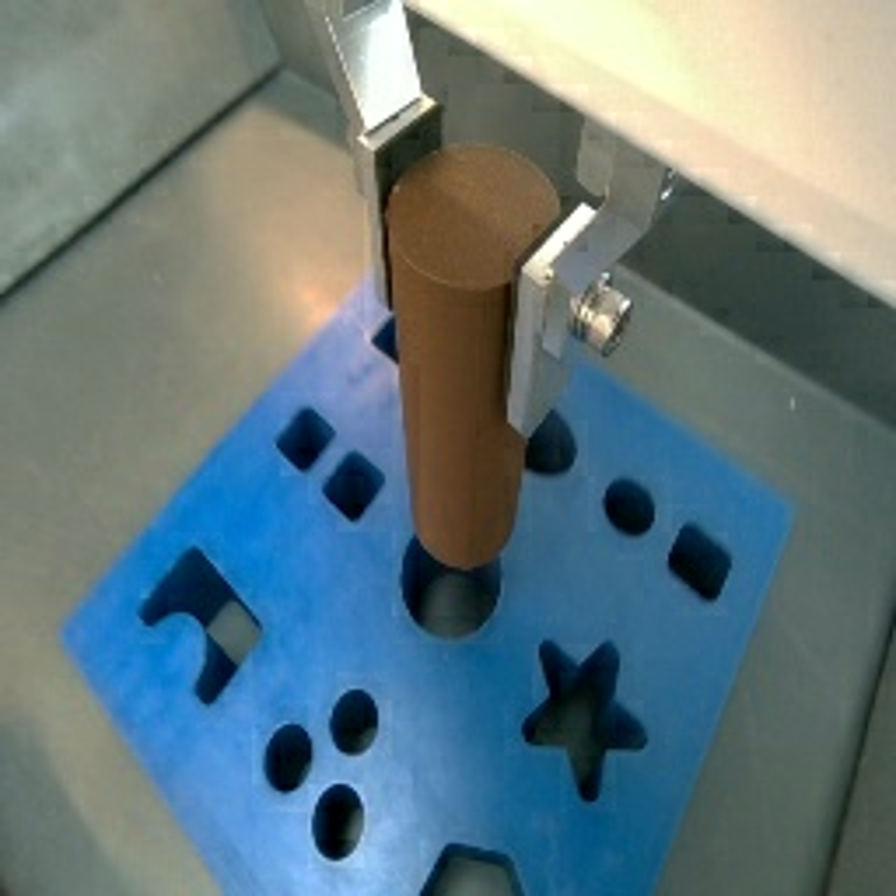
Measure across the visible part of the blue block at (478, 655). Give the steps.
True size ~ 24.0 cm
Opposite edges: (147, 531), (707, 741)
Size in pixels = sqrt((707 - 147)**2 + (741 - 531)**2) = 598 px
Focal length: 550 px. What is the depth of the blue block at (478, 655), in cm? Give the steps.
Distance = focal length * true size / size in pixels = 550 * 24.0 / 598 = 22.1 cm
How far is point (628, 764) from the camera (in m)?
0.197
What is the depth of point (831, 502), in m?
0.290
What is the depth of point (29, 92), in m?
0.386
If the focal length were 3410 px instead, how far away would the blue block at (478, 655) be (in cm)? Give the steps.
Distance = focal length * true size / size in pixels = 3410 * 24.0 / 598 = 136.9 cm
